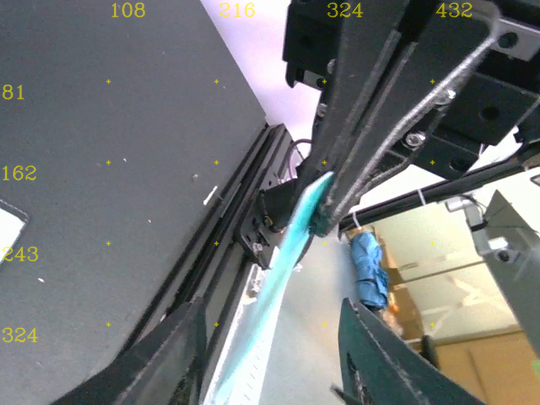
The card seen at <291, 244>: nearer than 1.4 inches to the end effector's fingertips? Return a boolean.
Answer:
true
